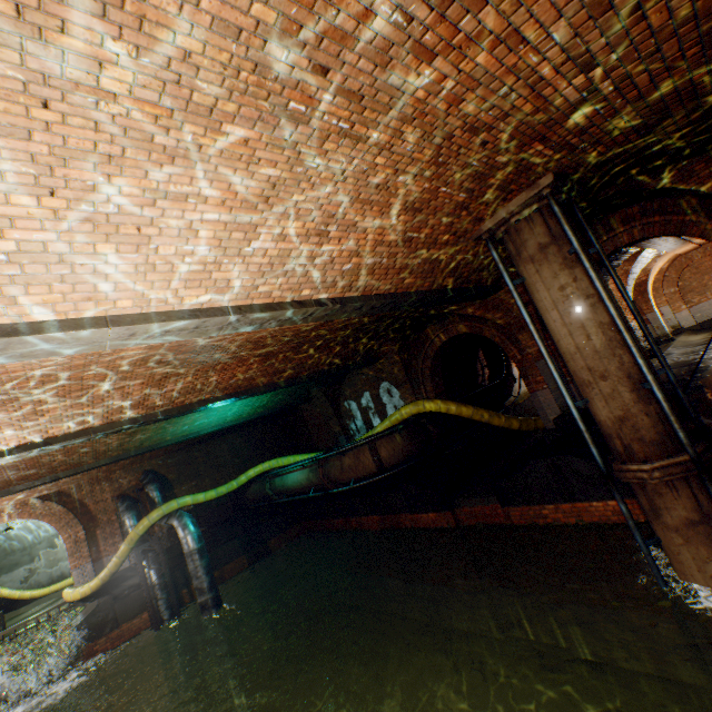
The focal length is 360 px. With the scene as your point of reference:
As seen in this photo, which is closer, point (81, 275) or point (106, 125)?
point (106, 125)

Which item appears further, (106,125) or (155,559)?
(155,559)

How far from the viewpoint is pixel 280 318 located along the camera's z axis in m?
5.06

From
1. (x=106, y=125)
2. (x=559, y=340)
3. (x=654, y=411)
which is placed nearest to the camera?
(x=106, y=125)

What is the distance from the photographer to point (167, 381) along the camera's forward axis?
713cm

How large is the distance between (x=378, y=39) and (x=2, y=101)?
2.16 m

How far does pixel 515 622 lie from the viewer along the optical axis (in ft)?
31.1

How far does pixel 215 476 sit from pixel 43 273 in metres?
16.5

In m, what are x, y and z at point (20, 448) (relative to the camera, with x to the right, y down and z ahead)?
(-6.11, 1.69, 6.48)

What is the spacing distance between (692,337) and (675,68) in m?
22.2

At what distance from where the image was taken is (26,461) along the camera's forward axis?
8977mm

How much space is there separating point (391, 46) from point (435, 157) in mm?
1501

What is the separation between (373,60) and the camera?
2.42 meters

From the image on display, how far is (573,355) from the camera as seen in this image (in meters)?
5.45

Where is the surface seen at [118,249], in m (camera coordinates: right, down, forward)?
(-2.02, -0.90, 3.02)

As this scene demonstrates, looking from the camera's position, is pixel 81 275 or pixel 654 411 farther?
pixel 654 411

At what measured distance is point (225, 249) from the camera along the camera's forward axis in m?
3.61

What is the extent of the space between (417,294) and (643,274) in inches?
747

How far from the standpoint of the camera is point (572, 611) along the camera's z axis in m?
8.12

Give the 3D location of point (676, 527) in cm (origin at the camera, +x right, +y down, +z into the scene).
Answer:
(438, 234, 486)

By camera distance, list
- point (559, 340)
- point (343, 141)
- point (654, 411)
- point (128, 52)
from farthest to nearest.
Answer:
point (559, 340) > point (654, 411) > point (343, 141) > point (128, 52)

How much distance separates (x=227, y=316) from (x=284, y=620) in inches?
612

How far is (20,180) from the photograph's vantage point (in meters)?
2.26
